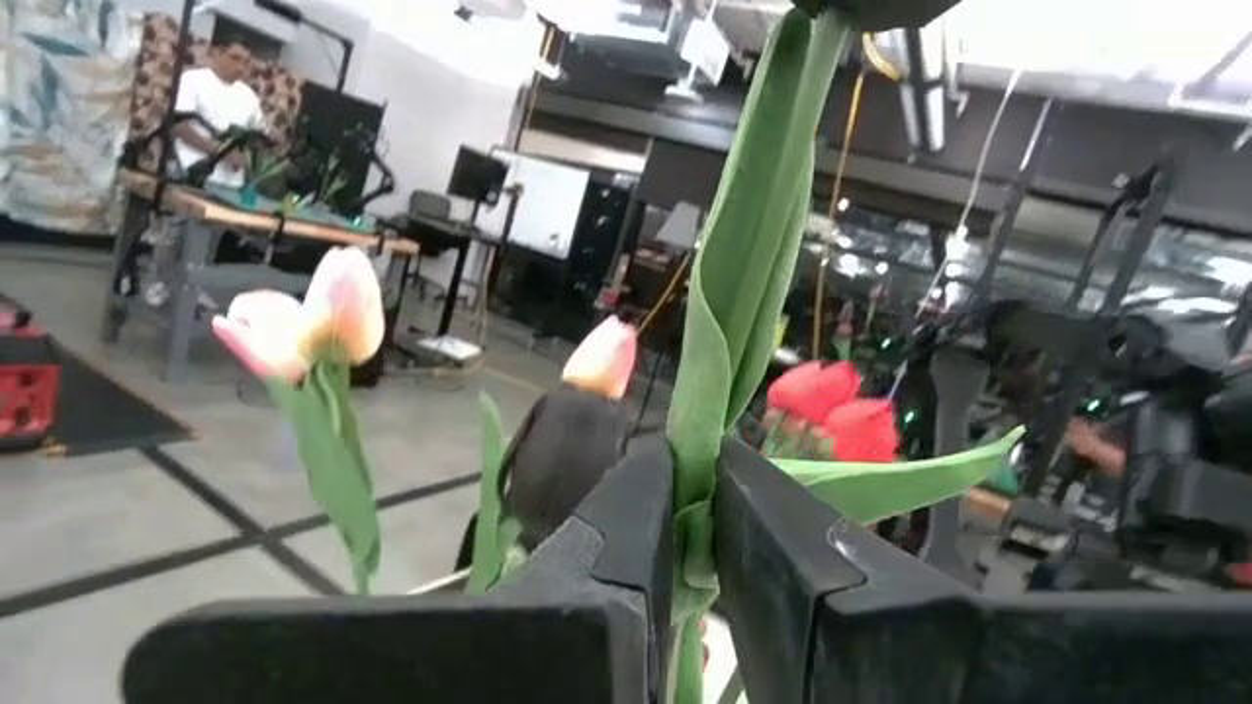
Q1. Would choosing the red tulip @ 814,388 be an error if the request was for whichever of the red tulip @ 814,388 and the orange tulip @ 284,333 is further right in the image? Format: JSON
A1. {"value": "no"}

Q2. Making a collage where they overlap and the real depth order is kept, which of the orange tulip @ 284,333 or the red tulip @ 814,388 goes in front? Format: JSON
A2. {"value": "the orange tulip"}

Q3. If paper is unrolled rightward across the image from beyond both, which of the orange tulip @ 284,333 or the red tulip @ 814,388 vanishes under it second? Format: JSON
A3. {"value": "the red tulip"}

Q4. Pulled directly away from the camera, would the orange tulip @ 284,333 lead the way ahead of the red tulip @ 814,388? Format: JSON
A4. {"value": "no"}

